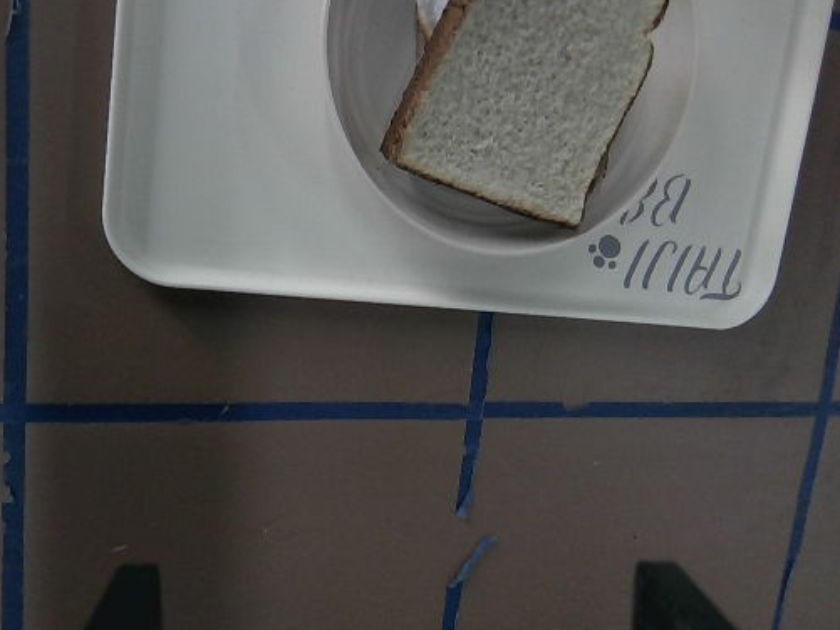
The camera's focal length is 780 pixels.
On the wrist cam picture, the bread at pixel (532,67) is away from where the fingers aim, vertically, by 137 mm up.
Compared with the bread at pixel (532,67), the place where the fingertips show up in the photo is lower.
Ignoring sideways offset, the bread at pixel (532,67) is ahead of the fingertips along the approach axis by 172 mm.
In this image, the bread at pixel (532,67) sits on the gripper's right.
